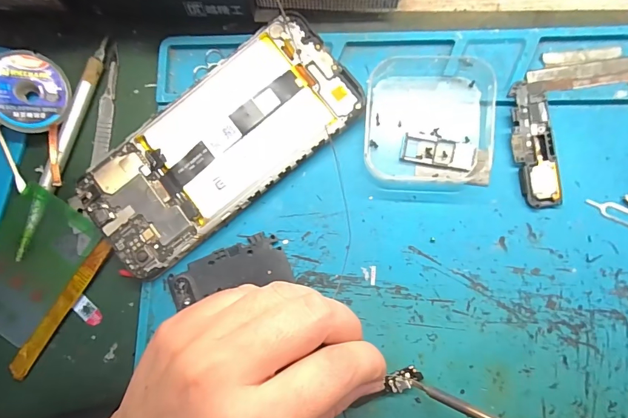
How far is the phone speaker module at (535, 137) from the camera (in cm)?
19.7
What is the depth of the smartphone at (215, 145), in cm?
21.0
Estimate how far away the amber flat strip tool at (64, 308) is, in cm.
22.0
